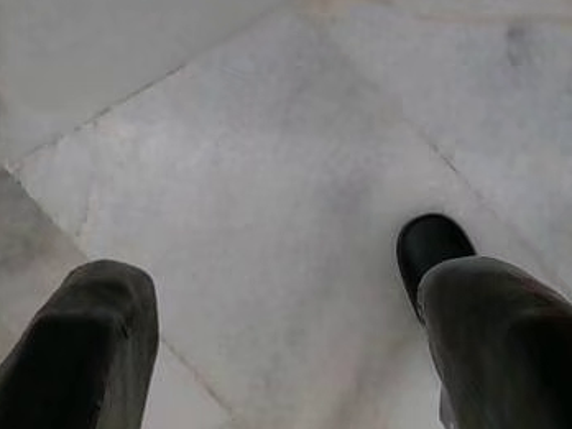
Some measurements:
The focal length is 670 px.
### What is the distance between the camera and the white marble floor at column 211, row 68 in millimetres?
663 millimeters

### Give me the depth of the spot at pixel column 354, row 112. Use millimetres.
657 millimeters

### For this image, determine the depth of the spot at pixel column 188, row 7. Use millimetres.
662 millimeters

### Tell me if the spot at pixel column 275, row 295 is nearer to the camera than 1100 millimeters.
yes

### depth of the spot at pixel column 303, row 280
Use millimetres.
666 millimeters

